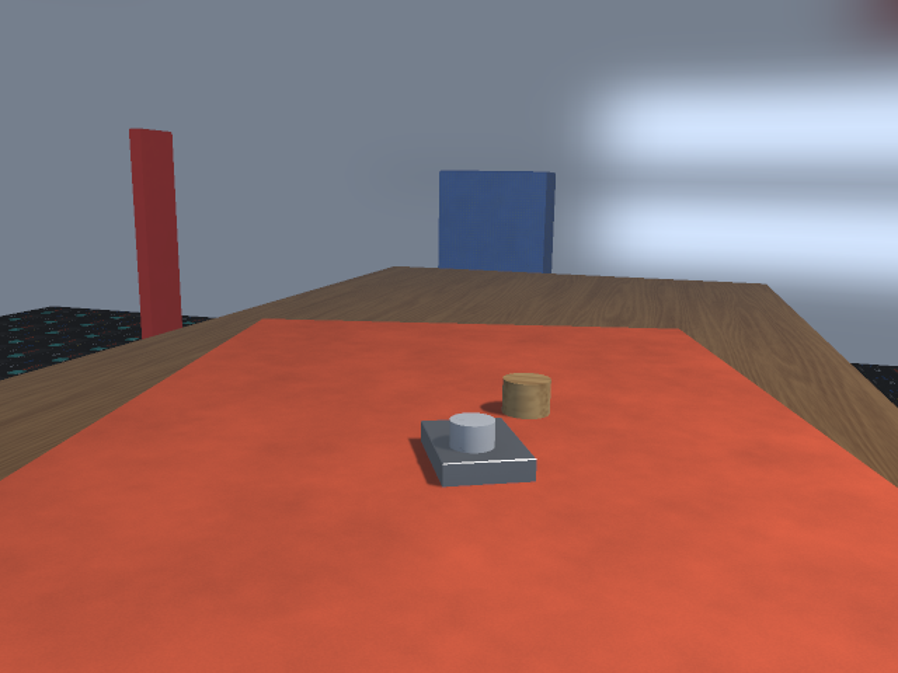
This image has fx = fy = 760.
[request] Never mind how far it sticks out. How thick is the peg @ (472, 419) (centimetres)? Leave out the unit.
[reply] 2.4
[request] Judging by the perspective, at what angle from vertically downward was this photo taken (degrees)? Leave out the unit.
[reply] 79
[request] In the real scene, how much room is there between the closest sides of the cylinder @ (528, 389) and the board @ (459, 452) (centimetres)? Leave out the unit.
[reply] 3.9
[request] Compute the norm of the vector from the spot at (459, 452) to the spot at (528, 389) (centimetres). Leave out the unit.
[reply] 10.5
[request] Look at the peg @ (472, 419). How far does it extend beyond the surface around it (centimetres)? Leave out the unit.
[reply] 1.4
